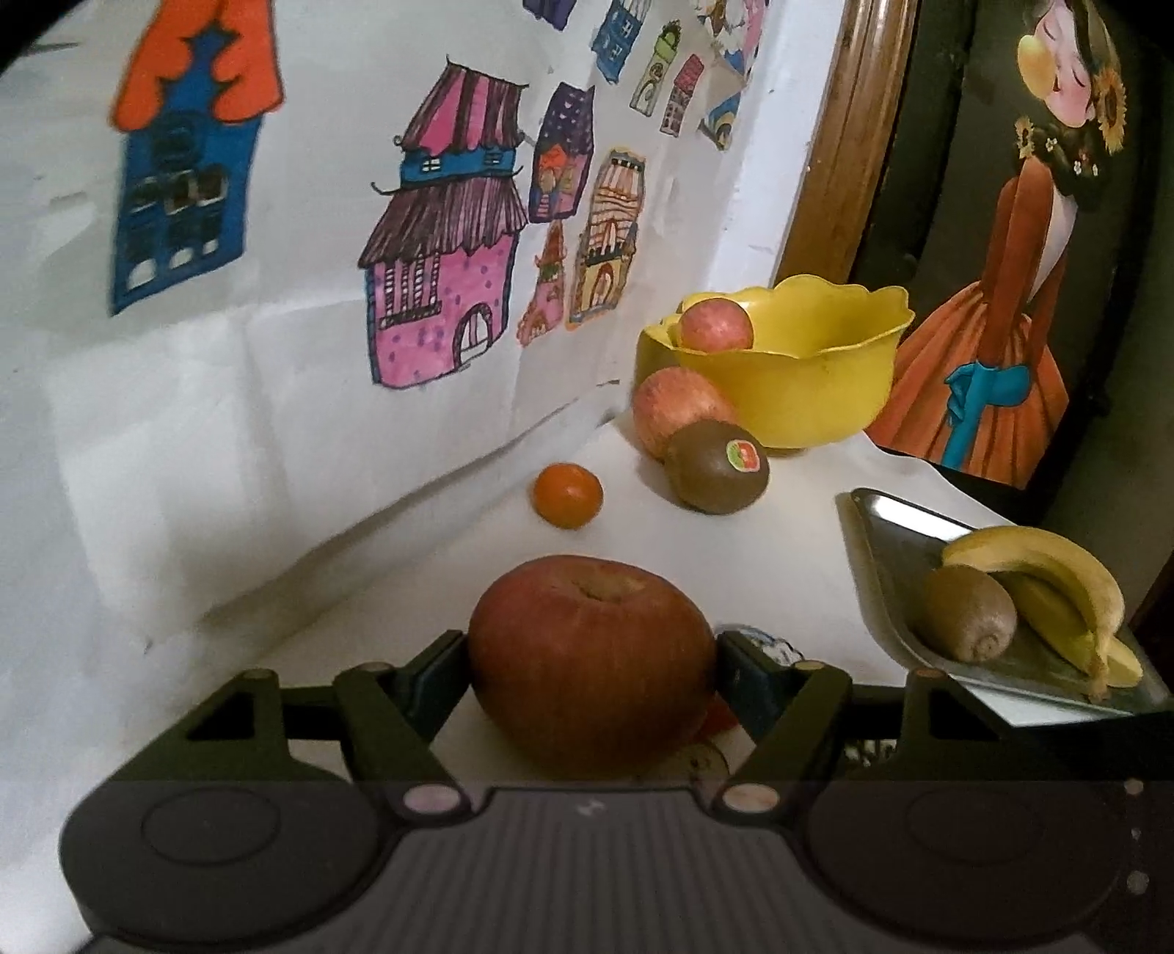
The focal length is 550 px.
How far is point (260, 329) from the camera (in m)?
0.113
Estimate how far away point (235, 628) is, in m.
0.140
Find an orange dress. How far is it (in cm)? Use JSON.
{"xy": [984, 326], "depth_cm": 73.4}
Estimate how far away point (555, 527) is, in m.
0.266
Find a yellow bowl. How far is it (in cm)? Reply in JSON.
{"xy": [813, 379], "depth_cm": 33.7}
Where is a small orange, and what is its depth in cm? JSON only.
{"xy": [569, 494], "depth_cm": 25.7}
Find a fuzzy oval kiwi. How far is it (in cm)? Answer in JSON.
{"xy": [715, 465], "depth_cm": 29.1}
